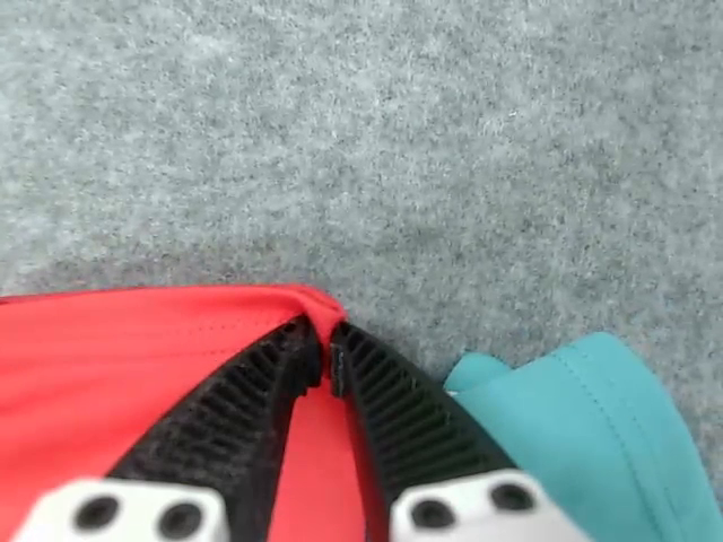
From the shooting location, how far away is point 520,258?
161 mm

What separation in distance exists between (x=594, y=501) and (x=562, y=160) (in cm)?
9.8

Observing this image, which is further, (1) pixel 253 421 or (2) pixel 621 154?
(2) pixel 621 154

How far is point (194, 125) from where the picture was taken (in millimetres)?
159

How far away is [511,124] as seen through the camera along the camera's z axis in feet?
0.529

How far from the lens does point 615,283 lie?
162mm

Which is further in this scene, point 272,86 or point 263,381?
point 272,86

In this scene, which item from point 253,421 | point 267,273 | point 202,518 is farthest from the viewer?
point 267,273

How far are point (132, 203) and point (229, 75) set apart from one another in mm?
50

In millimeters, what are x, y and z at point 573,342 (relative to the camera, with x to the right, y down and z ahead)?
(68, 25, 162)

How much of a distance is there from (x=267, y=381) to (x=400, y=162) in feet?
0.270

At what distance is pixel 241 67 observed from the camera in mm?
160

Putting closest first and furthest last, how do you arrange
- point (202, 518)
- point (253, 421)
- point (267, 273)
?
point (202, 518) < point (253, 421) < point (267, 273)

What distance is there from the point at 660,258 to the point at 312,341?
11.5 centimetres

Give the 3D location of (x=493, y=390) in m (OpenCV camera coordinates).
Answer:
(0.038, 0.035, 0.141)

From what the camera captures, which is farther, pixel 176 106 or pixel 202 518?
pixel 176 106

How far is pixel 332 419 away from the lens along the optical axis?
14.0cm

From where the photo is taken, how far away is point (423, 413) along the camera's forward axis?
0.323 feet

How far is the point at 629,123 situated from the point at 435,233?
7.1 centimetres

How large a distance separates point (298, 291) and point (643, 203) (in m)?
0.112

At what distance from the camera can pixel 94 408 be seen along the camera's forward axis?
137mm

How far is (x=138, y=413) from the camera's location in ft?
0.453

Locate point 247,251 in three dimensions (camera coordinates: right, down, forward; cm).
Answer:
(-3.3, -0.4, 15.8)
